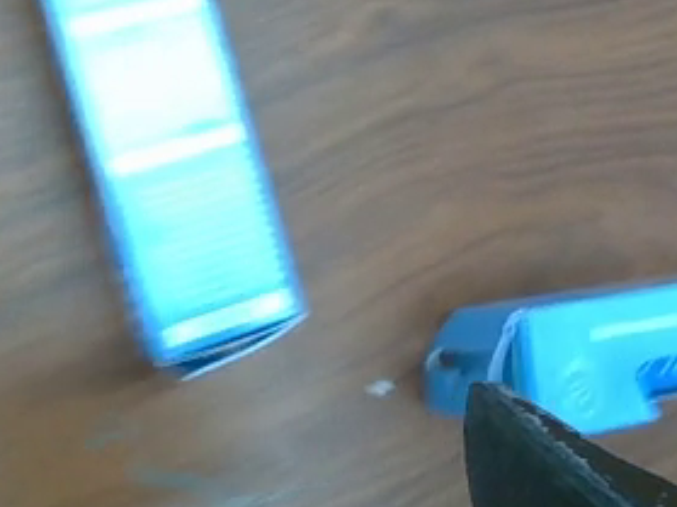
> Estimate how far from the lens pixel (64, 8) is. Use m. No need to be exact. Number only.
0.19
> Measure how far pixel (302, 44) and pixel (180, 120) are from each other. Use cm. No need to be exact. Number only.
6
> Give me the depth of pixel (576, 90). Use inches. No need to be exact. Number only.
11
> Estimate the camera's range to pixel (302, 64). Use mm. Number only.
249
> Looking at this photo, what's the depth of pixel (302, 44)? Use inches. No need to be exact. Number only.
10
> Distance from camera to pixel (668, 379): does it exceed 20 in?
no
